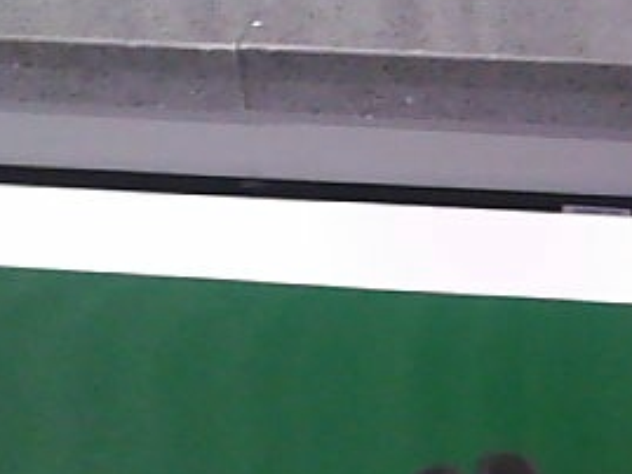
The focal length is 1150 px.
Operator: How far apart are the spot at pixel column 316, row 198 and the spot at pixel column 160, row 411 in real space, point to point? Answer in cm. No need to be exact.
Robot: 27 centimeters
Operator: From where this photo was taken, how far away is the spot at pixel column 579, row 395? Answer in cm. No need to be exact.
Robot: 41 centimeters
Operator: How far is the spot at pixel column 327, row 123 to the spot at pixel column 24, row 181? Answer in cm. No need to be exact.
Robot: 19 centimeters
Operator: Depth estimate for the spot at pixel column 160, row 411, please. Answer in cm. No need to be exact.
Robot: 42 centimeters
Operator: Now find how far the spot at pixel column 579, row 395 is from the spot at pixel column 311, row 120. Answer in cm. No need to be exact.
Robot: 28 centimeters
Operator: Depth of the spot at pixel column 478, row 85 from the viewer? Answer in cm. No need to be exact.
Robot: 60 centimeters
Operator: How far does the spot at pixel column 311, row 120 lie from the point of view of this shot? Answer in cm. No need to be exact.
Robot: 64 centimeters
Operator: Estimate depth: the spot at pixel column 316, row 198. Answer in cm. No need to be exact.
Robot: 67 centimeters
